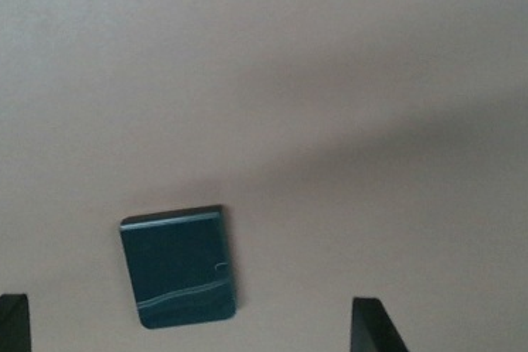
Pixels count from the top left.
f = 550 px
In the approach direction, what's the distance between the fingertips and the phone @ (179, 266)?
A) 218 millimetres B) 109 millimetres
A) 218 millimetres
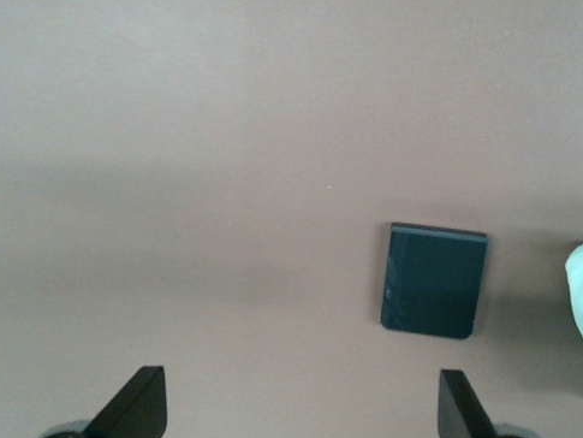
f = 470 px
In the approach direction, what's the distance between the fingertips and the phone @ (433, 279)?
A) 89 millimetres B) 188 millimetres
B) 188 millimetres
